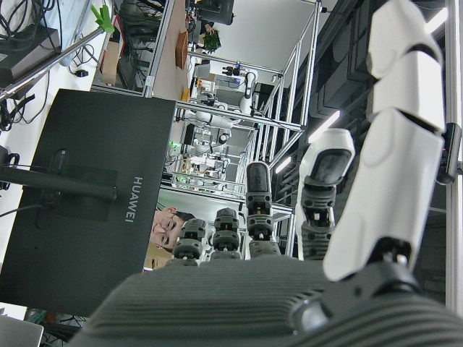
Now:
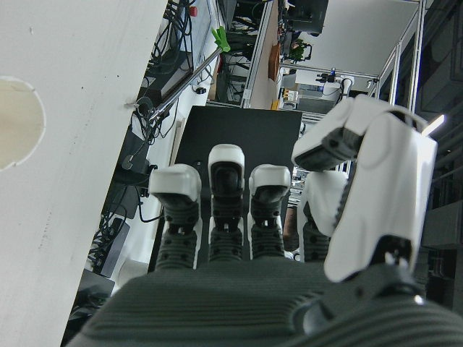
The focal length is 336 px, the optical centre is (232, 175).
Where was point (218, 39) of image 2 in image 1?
[100, 18]
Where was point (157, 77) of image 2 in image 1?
[10, 54]
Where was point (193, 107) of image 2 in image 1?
[60, 90]
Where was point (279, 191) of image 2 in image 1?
moved
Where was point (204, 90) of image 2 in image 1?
[85, 73]
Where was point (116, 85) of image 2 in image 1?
out of view
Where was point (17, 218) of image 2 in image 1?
out of view
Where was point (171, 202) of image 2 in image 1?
moved
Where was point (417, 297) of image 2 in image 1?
on the gripper
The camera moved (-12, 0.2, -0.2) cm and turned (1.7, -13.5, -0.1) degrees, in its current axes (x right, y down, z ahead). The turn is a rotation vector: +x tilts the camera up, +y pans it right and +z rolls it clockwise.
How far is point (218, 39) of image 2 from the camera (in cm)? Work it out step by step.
Match in image 1: (100, 18)
Lens distortion: small
Without the rotation = (100, 18) rotated by (-1.7, 13.5, 0.1) degrees = (186, 39)
Parallax in x = 186 - 218 = -32 px
Pixels from centre = 186 - 232 = -46 px
Depth = (focal length × move right - pixels from centre × move ahead) / parallax = (336 × (-12) - (-46) × (-0.2)) / (-32) = (-4032 - 9.2) / (-32) = -4041.2 / (-32) = 126.3 cm
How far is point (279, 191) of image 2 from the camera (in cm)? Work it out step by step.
Match in image 1: it moved, so can't triangulate
Depth by eye ≈ 18.9 cm
